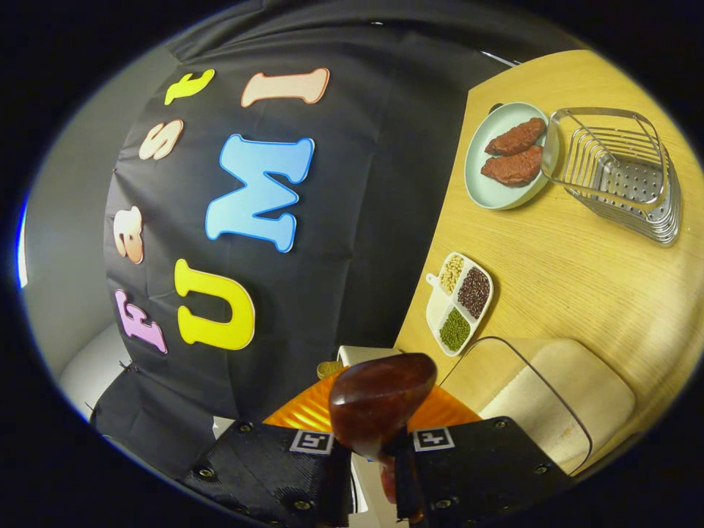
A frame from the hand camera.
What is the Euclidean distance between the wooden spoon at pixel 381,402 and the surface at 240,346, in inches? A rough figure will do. 30 in
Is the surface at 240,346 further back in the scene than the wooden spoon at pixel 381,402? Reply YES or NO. YES
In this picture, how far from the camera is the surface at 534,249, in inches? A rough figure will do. 9 in
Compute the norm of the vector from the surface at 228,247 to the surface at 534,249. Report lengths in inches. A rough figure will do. 27 in
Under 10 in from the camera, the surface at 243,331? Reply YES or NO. NO
